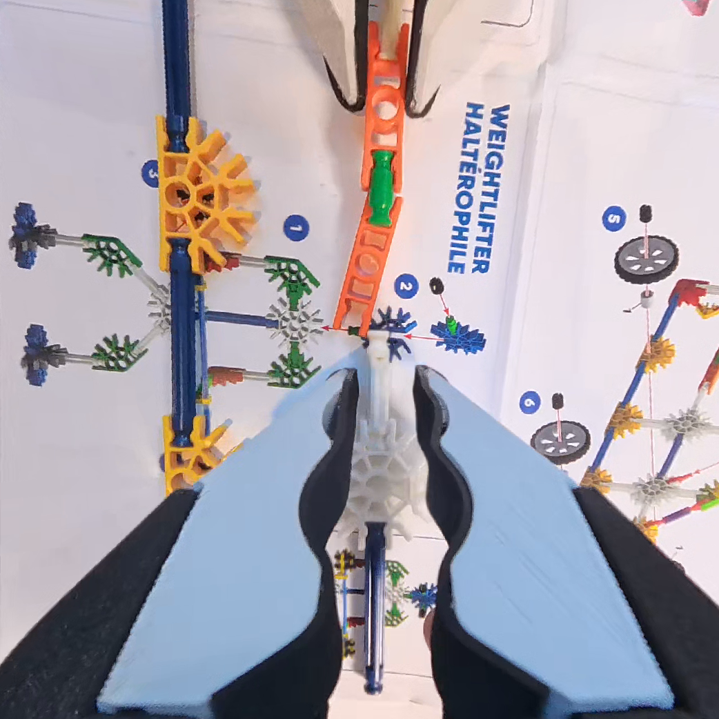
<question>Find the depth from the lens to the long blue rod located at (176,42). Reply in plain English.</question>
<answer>It's 153 millimeters away.</answer>
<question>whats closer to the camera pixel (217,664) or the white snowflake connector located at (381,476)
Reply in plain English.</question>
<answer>Going with pixel (217,664).</answer>
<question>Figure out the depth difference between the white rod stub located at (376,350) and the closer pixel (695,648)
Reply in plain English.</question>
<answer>Close to 94 millimeters.</answer>
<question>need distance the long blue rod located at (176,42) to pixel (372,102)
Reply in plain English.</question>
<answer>My estimate is 51 millimeters.</answer>
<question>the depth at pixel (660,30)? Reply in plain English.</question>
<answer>About 157 millimeters from the camera.</answer>
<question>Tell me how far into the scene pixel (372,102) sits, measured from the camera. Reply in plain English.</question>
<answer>It's 146 millimeters away.</answer>
